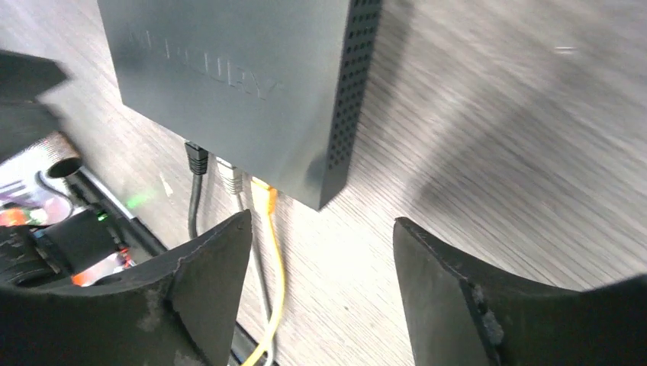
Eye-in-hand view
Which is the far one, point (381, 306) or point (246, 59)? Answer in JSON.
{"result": "point (381, 306)"}

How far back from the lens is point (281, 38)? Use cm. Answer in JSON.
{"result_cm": 12.4}

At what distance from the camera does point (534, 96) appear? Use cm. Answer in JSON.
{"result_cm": 10.7}

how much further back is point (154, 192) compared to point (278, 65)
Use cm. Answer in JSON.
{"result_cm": 18.4}

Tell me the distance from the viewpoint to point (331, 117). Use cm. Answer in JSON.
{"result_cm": 12.7}

